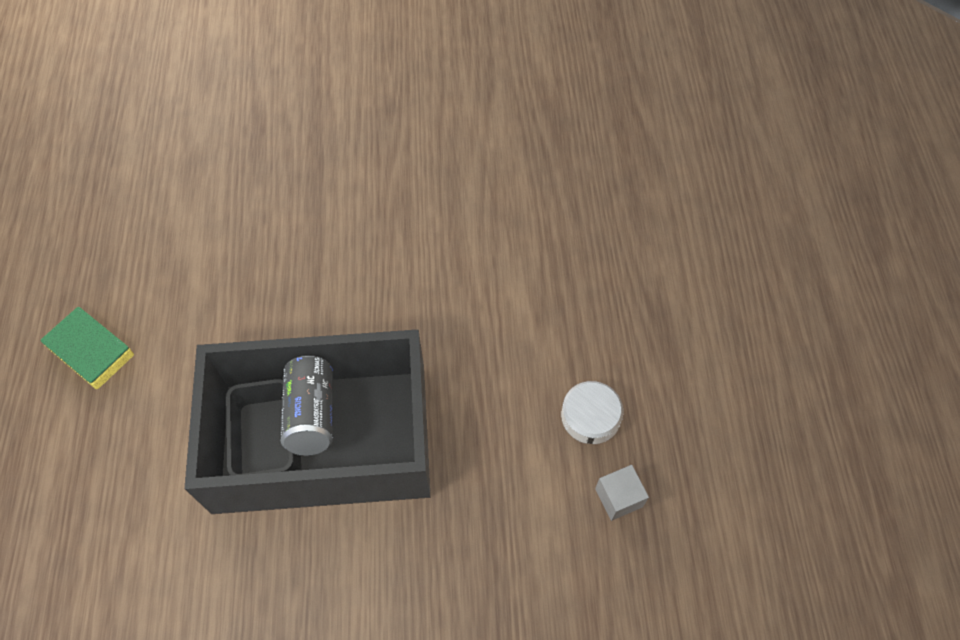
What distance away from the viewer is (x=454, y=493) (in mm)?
1183

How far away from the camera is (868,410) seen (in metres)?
1.237

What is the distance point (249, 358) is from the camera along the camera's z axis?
1.177 m

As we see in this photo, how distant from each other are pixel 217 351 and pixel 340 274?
0.860ft

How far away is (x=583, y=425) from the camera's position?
1191mm

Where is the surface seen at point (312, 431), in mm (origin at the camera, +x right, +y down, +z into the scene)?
(-213, 142, 1089)

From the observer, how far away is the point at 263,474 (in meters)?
1.072

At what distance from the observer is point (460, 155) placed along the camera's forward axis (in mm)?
1455

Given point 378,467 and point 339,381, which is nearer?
point 378,467

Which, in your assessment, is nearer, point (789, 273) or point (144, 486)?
point (144, 486)

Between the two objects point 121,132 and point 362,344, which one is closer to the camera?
point 362,344

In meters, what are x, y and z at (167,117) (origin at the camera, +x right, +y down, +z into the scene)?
(-0.546, -0.354, 1.496)

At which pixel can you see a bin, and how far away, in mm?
[257,430], 1220 mm

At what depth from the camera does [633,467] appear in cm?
119.9

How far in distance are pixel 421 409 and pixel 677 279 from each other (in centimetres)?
48.2

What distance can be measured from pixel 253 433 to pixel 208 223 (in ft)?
1.253

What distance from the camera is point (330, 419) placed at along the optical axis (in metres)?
1.119

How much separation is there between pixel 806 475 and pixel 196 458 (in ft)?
2.695
